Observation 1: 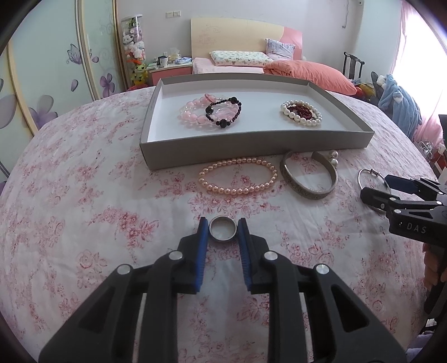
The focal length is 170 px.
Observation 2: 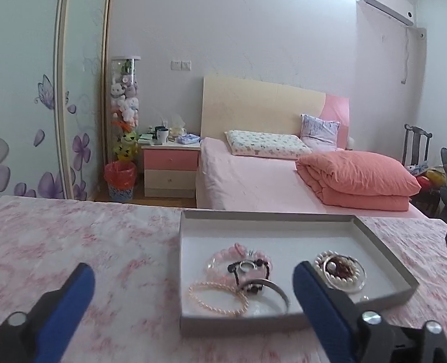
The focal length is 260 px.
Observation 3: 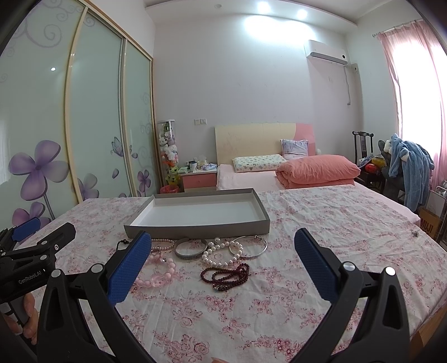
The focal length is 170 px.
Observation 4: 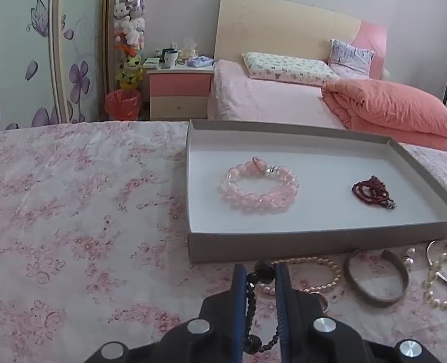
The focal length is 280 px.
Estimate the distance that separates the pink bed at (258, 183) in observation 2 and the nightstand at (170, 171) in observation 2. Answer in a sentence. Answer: The straight-line distance between the pink bed at (258, 183) in observation 2 and the nightstand at (170, 171) in observation 2 is 0.855m.
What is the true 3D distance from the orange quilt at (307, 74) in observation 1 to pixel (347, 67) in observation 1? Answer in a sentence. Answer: The estimated distance from pixel (347, 67) in observation 1 to the orange quilt at (307, 74) in observation 1 is 1.648m.
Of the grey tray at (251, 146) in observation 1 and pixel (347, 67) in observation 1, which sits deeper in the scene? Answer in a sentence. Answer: For the grey tray at (251, 146) in observation 1 versus pixel (347, 67) in observation 1, the deeper object is pixel (347, 67) in observation 1.
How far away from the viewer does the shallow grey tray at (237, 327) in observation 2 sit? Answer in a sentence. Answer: The distance between the camera and the shallow grey tray at (237, 327) in observation 2 comes out to 0.218m.
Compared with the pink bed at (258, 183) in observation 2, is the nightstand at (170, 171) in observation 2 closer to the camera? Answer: no
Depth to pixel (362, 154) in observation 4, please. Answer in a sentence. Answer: The z-distance from the camera to pixel (362, 154) in observation 4 is 0.402m.
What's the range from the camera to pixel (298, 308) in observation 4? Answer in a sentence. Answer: Pixel (298, 308) in observation 4 lies at roughly 0.081m from the camera.
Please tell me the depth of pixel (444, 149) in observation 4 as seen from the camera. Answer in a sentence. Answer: The z-distance from the camera to pixel (444, 149) in observation 4 is 1.213m.
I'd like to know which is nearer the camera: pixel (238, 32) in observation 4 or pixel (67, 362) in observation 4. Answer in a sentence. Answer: Of pixel (238, 32) in observation 4 and pixel (67, 362) in observation 4, the shallower in depth is pixel (67, 362) in observation 4.
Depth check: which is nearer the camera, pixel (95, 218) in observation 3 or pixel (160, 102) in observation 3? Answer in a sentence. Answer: Looking at pixel (95, 218) in observation 3 and pixel (160, 102) in observation 3, the camera sits closer to pixel (95, 218) in observation 3.
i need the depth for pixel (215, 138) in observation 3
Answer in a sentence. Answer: The estimated depth of pixel (215, 138) in observation 3 from the camera is 2.353m.
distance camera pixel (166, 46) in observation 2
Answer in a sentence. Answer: The camera sees pixel (166, 46) in observation 2 at a depth of 2.003m.
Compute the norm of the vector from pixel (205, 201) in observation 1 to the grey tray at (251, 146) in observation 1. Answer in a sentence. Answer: As the crow flies, pixel (205, 201) in observation 1 to the grey tray at (251, 146) in observation 1 is 0.069m.
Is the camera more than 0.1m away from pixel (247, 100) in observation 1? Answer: yes
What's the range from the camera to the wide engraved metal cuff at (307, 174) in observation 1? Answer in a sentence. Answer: The wide engraved metal cuff at (307, 174) in observation 1 is at a depth of 0.167m.
